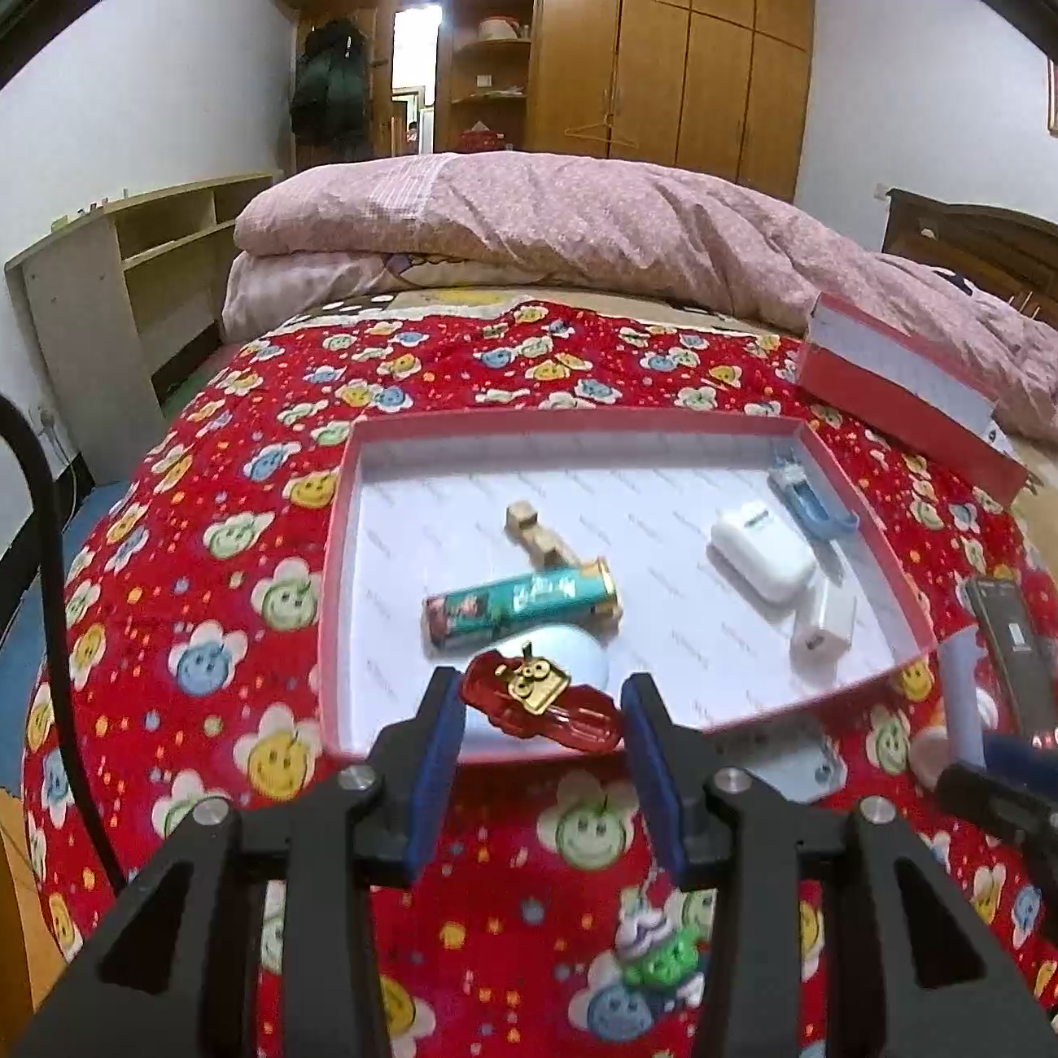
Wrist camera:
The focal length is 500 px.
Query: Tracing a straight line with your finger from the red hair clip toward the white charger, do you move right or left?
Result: Right.
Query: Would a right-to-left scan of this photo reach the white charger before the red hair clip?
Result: Yes.
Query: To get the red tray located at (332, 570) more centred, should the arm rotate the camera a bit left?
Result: Yes.
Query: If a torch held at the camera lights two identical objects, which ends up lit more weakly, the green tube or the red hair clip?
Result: The green tube.
